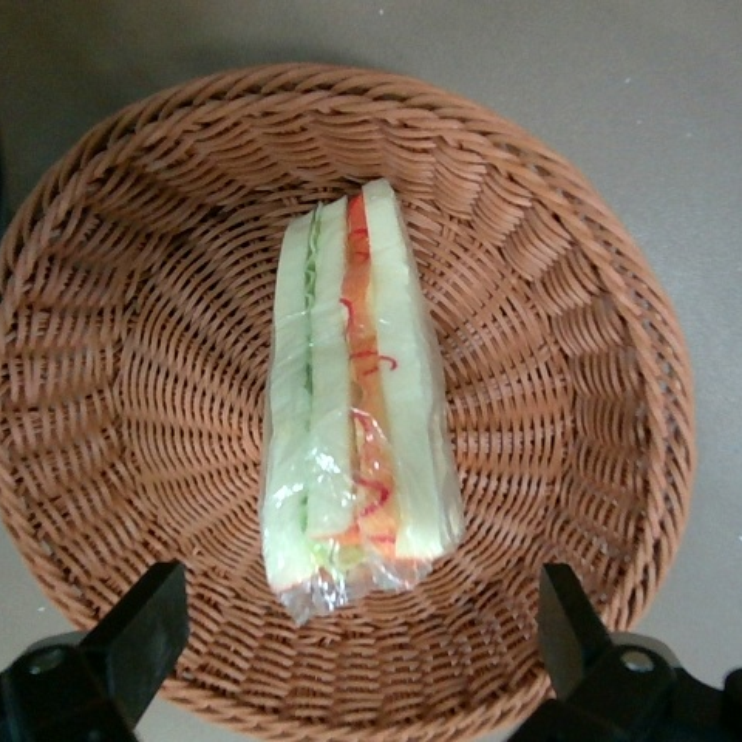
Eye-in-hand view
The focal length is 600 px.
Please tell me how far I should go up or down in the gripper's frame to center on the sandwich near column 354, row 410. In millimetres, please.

40 mm up

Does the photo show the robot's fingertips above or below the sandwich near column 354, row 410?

below

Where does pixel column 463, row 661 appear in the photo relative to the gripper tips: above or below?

below

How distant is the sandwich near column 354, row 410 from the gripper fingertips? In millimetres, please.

45 mm

